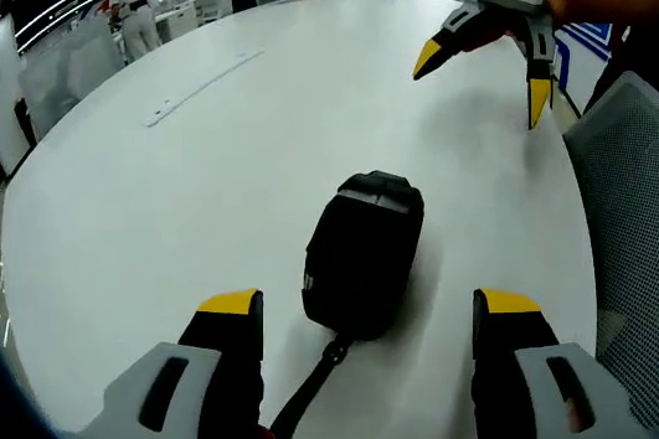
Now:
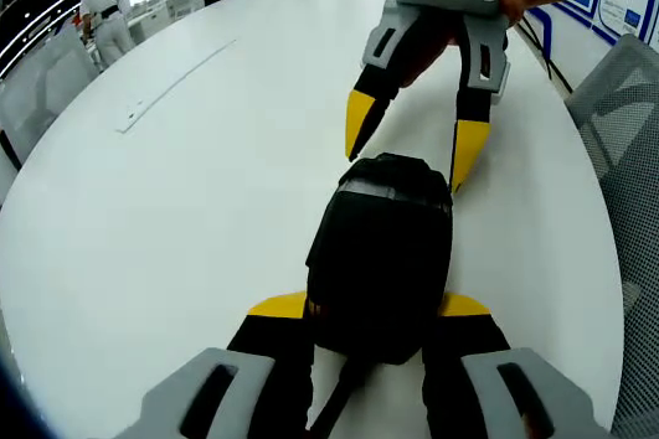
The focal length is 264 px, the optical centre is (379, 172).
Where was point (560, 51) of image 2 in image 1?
[575, 81]
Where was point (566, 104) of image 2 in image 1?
[564, 133]
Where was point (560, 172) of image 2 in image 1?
[549, 199]
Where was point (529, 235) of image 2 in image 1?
[509, 252]
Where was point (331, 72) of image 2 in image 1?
[348, 92]
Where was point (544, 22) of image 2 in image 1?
[562, 55]
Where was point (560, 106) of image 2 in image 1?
[559, 137]
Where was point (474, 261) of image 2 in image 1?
[455, 268]
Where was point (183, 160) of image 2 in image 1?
[207, 157]
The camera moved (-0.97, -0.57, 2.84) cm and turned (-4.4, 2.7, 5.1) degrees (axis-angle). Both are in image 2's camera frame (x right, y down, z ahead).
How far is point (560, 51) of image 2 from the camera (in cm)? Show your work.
Match in image 1: (575, 81)
Lens distortion: too large to triangulate
Estimated depth ≈ 202.3 cm
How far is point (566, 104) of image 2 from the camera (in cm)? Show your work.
Match in image 1: (564, 133)
Lens distortion: too large to triangulate
Estimated depth ≈ 30.5 cm
